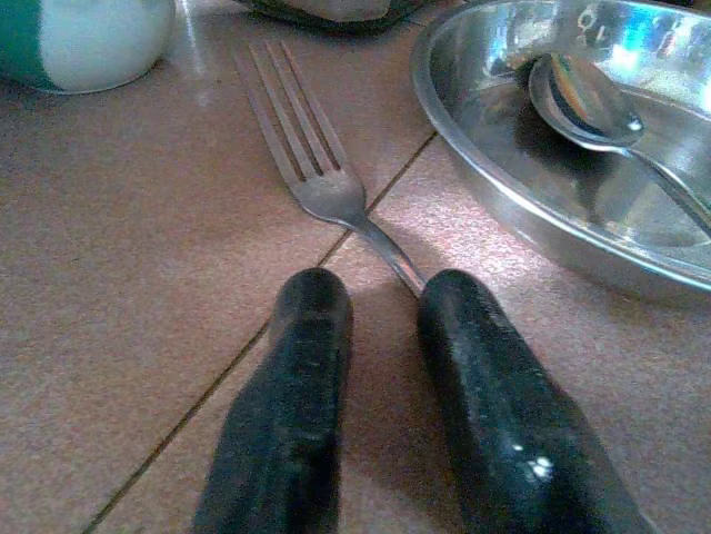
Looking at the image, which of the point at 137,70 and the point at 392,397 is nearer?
the point at 392,397

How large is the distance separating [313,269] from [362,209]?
0.104 feet

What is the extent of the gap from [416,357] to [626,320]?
0.178 ft

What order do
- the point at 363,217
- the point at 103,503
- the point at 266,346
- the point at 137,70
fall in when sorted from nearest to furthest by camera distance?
the point at 103,503 → the point at 266,346 → the point at 363,217 → the point at 137,70

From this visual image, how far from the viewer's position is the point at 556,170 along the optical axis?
0.149 metres

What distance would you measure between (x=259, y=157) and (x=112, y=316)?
0.065 meters

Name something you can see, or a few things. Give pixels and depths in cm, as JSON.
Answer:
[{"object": "steel fork", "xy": [323, 178], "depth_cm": 13.7}, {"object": "spoon", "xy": [589, 105], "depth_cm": 15.2}]

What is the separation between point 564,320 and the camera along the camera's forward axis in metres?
0.110

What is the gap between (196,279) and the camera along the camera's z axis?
11.3 cm

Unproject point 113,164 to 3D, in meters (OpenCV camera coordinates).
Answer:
(-0.076, -0.032, 0.137)

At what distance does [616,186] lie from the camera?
0.481 feet

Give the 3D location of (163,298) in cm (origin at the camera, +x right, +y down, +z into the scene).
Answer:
(-4.8, 0.8, 10.9)

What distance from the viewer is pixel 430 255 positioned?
122 mm

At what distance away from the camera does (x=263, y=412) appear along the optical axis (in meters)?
0.063

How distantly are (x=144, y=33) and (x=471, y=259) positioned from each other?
13.9cm

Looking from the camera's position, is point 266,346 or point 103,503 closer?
point 103,503

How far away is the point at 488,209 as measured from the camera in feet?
0.416

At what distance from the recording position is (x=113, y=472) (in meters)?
0.085
